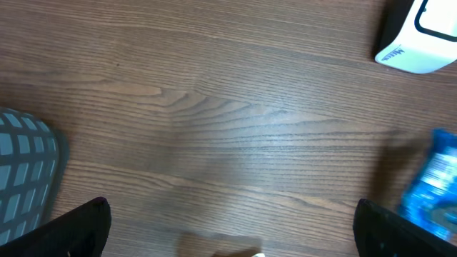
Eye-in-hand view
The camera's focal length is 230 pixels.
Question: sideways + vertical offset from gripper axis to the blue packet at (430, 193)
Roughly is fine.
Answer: right by 24cm, then down by 12cm

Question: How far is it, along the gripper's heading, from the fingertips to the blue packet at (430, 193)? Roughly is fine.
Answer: roughly 14cm

